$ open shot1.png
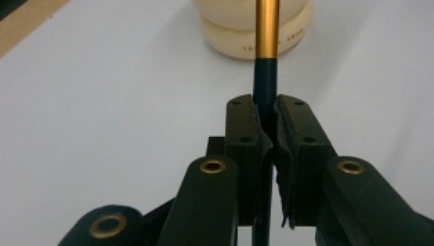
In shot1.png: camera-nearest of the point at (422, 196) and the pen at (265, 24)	The pen at (265, 24)
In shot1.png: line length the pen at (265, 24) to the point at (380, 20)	0.231 metres
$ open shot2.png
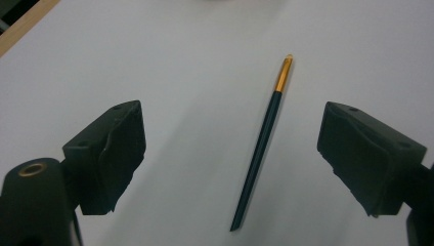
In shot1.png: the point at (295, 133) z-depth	0.083 metres
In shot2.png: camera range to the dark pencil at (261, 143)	0.169 metres
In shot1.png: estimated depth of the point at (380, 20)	0.267 metres
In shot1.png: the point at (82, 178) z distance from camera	0.239 metres
